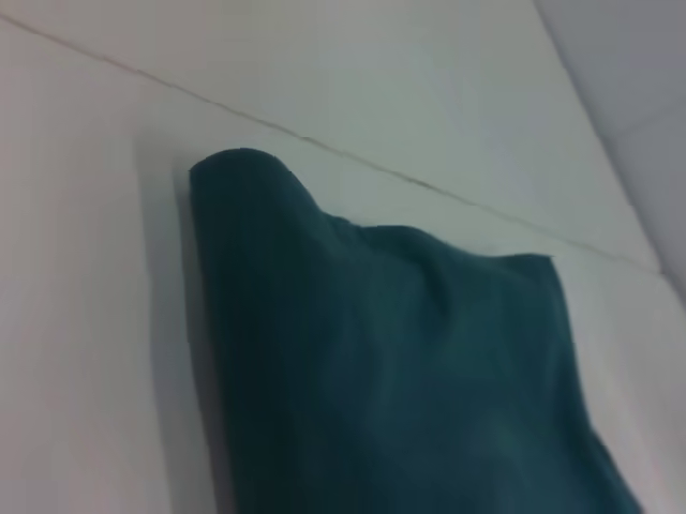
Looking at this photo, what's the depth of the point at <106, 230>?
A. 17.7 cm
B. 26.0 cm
B.

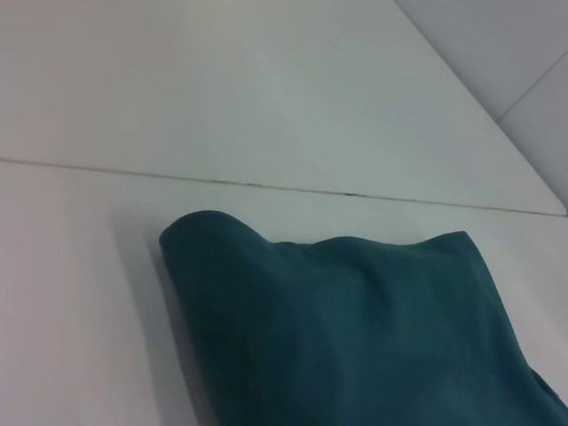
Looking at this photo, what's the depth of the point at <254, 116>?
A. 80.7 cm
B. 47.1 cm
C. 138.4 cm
B.

